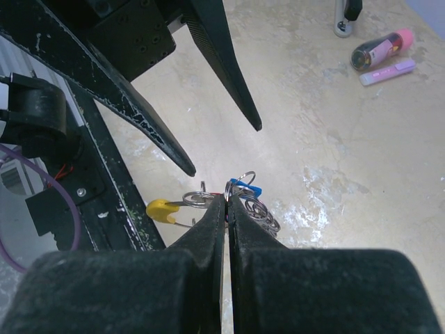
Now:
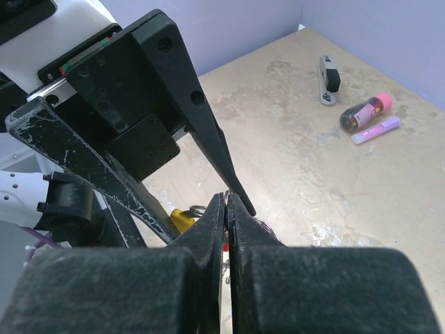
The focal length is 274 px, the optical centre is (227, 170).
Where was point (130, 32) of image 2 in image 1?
moved
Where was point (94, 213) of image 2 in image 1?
[69, 129]
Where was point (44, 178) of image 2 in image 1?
[1, 80]
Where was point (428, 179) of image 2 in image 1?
[429, 132]
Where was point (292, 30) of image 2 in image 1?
out of view
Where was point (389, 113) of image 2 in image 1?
[405, 54]
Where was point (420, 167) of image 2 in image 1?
[424, 118]
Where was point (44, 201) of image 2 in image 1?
[5, 108]
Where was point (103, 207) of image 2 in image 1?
[79, 124]
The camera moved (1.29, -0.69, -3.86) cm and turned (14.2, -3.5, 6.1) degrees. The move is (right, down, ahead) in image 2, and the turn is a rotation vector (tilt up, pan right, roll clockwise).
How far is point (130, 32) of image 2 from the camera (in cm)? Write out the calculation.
In image 1: it moved, so can't triangulate
Depth: about 13.5 cm
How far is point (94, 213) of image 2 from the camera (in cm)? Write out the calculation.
In image 1: (69, 129)
Lens distortion: small
With the camera's turn undone = (69, 129) rotated by (-14.2, 3.5, -6.1) degrees = (91, 213)
Parallax in x = 91 - 94 = -3 px, too small to triangulate
Depth: about 48.7 cm
